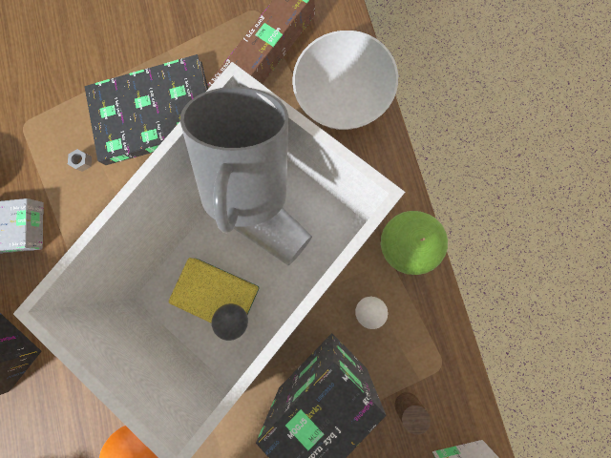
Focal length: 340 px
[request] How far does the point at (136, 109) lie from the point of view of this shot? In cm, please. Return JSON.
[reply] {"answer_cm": 49}
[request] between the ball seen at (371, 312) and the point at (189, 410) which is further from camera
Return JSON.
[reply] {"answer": "ball seen at (371, 312)"}
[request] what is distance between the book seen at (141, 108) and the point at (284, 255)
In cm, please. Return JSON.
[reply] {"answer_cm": 30}
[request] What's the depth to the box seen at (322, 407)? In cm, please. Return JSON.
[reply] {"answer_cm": 30}
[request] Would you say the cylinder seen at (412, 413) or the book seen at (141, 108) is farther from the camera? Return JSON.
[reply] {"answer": "book"}
